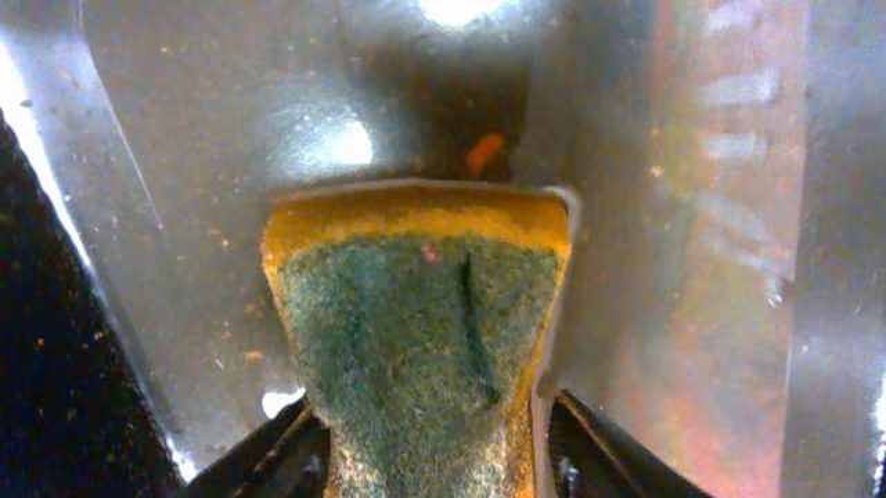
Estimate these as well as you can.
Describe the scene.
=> A worn sponge with a dark green face and orange-yellow edges sits between dark gripper fingers at the bottom of the view. Behind it is a shiny, greyish surface with bright reflections and small orange specks. A blurry pinkish patch with pale marks is on the right, and a very dark area is on the left.
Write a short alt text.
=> Gripper holding a green and orange-yellow sponge
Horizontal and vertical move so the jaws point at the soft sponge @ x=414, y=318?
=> 0.4 cm left and 3.0 cm up
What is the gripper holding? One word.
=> Sponge
